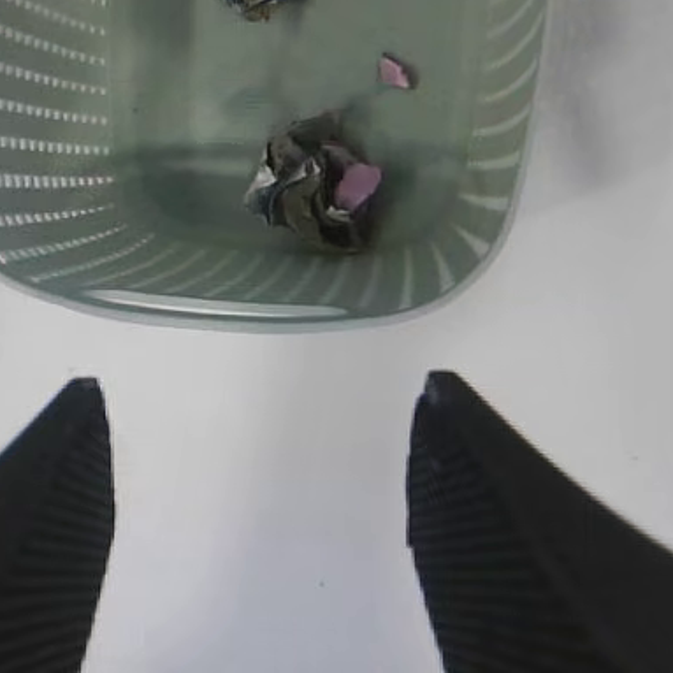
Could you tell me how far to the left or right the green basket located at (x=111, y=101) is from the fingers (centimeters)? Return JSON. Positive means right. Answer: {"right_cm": -4.7}
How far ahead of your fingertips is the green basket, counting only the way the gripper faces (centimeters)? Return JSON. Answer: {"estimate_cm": 20.0}
